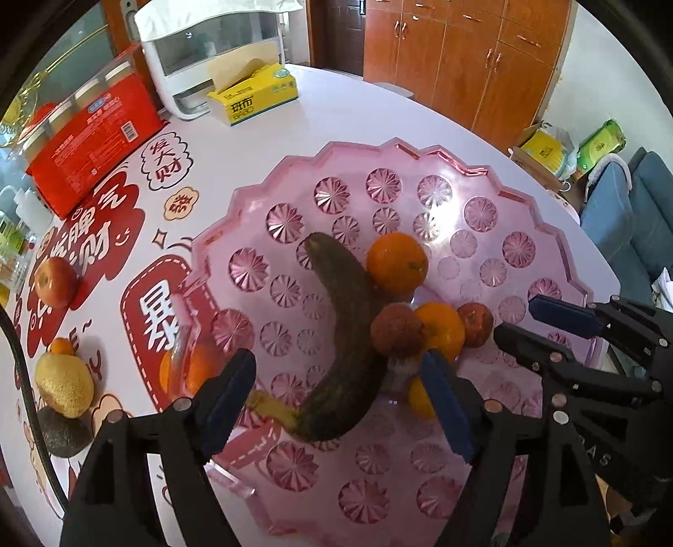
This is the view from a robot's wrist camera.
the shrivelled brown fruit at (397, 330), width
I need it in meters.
0.03
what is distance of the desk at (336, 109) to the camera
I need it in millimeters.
340
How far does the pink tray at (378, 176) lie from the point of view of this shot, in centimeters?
19
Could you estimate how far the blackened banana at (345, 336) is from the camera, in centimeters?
15
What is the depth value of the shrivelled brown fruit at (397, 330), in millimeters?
131
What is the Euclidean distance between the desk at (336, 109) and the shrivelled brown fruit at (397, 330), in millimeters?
367
